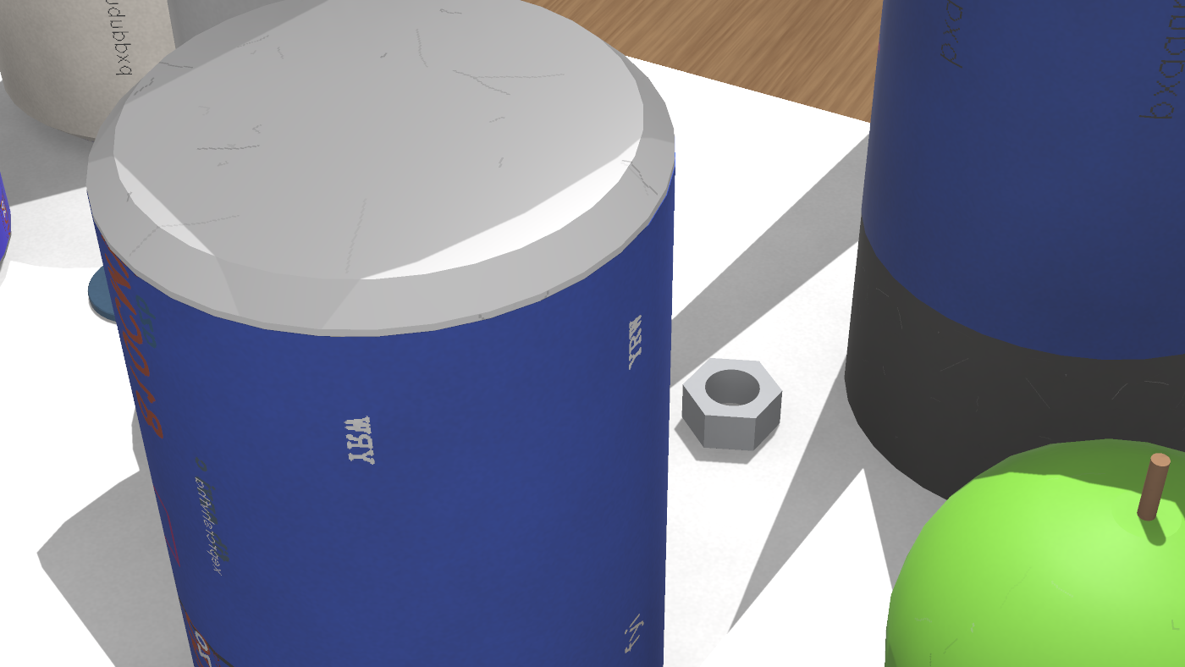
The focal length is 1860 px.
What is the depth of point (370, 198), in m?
0.219
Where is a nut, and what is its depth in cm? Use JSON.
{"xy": [731, 388], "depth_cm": 35.2}
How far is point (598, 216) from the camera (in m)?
0.218
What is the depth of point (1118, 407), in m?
0.310
